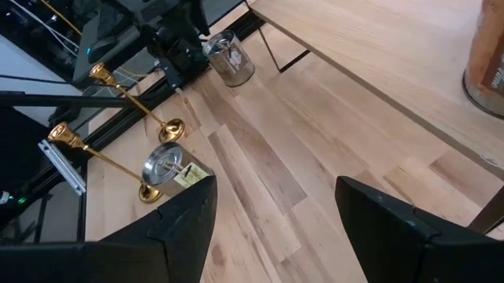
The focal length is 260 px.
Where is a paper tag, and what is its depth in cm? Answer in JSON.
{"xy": [193, 173], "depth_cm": 37.0}
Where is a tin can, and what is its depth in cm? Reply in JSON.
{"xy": [174, 170], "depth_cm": 36.5}
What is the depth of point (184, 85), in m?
0.663
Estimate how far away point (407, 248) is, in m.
0.064
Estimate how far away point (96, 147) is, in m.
0.669
